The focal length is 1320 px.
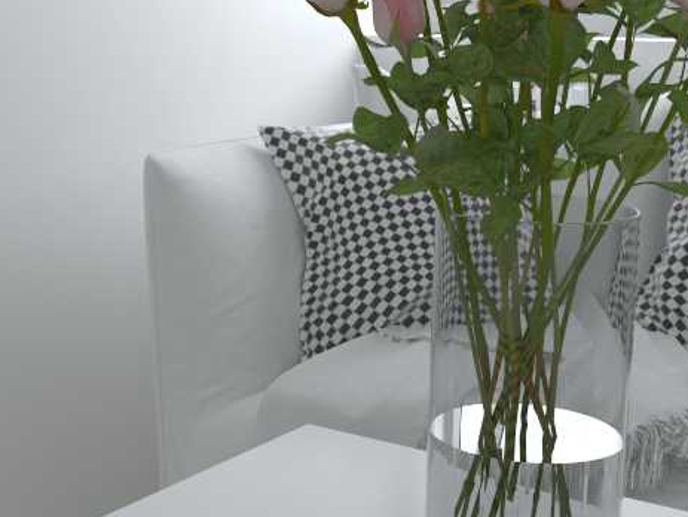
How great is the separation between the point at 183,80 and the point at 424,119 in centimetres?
134

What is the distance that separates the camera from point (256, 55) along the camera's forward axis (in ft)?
8.23

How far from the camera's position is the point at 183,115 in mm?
2340

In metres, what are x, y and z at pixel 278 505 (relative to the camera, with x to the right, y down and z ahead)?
(-0.06, 0.24, 1.26)

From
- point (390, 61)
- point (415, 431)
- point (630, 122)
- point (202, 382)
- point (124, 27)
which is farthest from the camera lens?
point (390, 61)

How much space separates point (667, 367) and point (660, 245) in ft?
1.36

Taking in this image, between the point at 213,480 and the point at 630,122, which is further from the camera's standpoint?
the point at 213,480

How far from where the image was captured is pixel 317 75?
2.70 meters

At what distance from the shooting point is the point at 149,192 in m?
1.93

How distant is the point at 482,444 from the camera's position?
1076 mm

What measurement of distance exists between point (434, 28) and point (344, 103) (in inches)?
12.5

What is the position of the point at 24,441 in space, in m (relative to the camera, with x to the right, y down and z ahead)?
(-0.51, 0.30, 2.09)

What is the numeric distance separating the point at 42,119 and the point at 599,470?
48.3 inches

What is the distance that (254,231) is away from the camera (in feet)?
6.66

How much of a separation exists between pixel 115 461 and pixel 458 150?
1.40 m

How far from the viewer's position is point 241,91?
248cm

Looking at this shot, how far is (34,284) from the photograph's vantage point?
2.06 meters

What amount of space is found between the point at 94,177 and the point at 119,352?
32 centimetres

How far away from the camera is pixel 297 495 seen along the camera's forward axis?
1293mm

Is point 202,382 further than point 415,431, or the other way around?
point 202,382

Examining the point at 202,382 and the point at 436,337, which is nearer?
the point at 436,337

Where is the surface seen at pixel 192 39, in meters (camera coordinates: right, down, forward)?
(-0.27, -0.39, 2.33)

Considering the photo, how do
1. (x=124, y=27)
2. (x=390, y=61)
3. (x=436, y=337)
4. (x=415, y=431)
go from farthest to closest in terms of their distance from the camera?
(x=390, y=61), (x=124, y=27), (x=415, y=431), (x=436, y=337)
